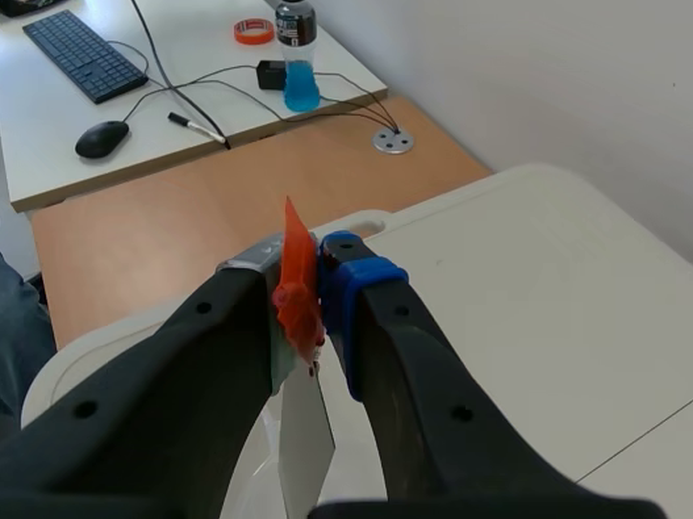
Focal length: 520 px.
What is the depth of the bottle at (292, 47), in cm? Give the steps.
Physical span: about 5.5 cm
Edge pixels: (281, 48), (313, 47)
Span in pixels = sqrt((313 - 281)^2 + (48 - 47)^2) = 32 px
Distance = focal length * physical span / span in pixels = 520 * 5.5 / 32 = 89.4 cm
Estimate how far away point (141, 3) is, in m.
1.270
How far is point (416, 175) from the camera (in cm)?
86.4
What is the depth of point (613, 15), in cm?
57.1
